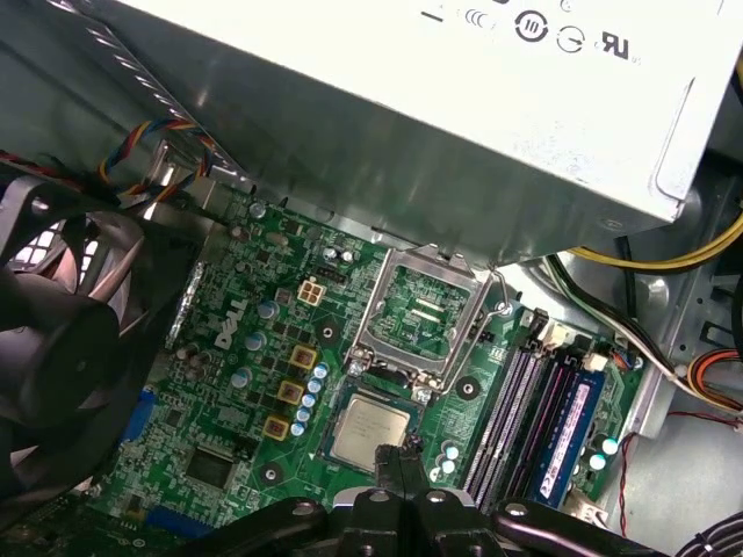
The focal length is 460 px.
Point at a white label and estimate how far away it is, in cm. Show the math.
Position in the image: (584, 389)
Edge pixels: (543, 496), (585, 385)
Apparent size = sqrt((585 - 543)^2 + (496 - 385)^2) = 119 px
Actual size: about 5.3 cm
Distance from the camera = focal length * actual size / apparent size = 460 * 5.3 / 119 = 20.5 cm
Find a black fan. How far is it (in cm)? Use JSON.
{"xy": [81, 341], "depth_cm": 12.7}
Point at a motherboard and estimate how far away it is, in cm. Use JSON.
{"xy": [323, 345], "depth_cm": 22.9}
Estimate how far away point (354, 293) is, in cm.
23.0
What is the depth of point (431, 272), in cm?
20.6
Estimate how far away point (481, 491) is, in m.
0.224
